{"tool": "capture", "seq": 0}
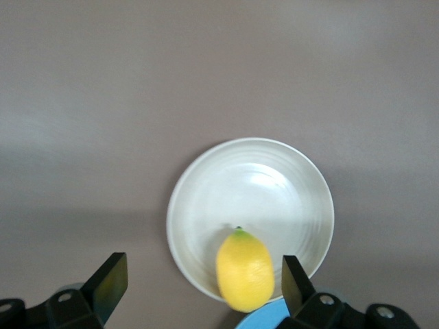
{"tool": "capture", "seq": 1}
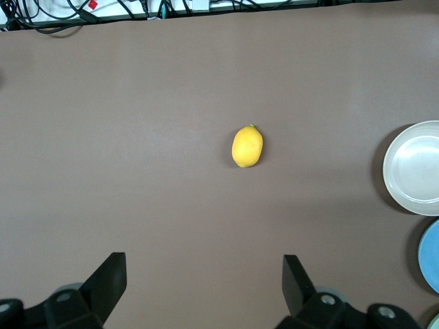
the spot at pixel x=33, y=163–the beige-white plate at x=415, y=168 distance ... 87.3 centimetres
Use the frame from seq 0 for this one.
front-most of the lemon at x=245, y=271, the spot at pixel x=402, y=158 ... the lemon at x=245, y=271
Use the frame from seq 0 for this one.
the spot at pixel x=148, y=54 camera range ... 30.6 centimetres
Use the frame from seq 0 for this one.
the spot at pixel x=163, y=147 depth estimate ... 31.3 centimetres
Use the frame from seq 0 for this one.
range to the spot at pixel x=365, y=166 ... 34.9 centimetres
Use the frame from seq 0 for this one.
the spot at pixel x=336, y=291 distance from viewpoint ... 35.3 centimetres
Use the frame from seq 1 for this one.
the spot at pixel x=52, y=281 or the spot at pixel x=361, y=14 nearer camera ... the spot at pixel x=361, y=14
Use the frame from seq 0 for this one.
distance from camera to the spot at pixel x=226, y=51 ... 31.7 centimetres
